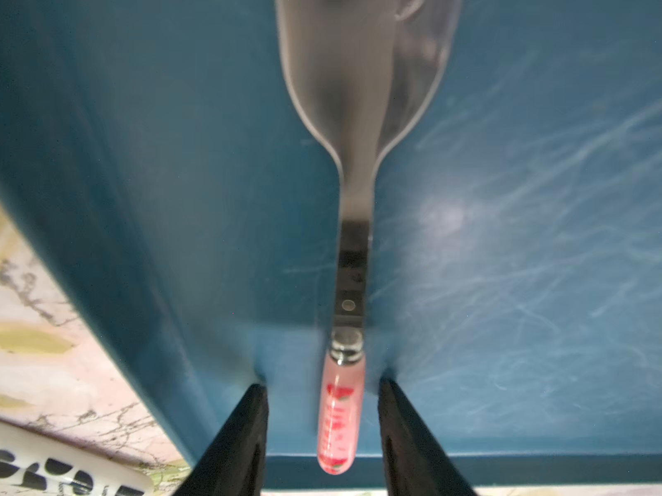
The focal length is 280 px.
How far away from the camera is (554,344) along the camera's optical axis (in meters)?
0.084

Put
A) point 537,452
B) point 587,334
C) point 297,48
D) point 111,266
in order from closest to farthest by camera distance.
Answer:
point 297,48 → point 111,266 → point 587,334 → point 537,452

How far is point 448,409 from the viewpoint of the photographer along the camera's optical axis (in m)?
0.108

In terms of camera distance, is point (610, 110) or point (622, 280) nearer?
point (610, 110)

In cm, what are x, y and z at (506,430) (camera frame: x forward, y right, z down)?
(12.3, 7.5, 7.3)

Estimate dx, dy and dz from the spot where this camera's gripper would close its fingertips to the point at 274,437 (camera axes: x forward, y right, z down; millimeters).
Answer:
(27, -22, 29)

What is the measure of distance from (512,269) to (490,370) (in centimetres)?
4.2

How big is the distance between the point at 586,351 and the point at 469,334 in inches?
1.59

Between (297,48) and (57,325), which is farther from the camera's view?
(57,325)

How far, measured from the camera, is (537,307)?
0.242ft

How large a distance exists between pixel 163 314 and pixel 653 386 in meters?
0.164

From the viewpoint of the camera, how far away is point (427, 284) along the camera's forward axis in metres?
0.067

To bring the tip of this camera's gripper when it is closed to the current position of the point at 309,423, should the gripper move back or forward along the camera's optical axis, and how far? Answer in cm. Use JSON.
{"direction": "forward", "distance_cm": 1.7}

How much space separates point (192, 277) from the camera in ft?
0.214

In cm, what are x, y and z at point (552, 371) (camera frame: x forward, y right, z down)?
(9.3, 7.2, 3.8)

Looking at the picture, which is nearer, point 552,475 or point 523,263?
point 523,263

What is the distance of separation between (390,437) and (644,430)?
13.1 centimetres

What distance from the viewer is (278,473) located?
0.453 ft

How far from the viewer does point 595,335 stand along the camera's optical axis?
3.25 inches

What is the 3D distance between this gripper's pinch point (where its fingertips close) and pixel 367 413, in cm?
2.1

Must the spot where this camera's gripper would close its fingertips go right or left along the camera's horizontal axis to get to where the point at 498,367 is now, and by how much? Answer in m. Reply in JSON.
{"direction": "right", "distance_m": 0.055}

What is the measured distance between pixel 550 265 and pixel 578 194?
0.017m

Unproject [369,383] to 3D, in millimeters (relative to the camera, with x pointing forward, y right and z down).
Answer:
(92, 12, 41)

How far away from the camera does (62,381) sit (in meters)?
0.097

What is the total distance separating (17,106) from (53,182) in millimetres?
11

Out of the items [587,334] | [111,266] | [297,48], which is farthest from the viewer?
[587,334]

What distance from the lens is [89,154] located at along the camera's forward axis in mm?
47
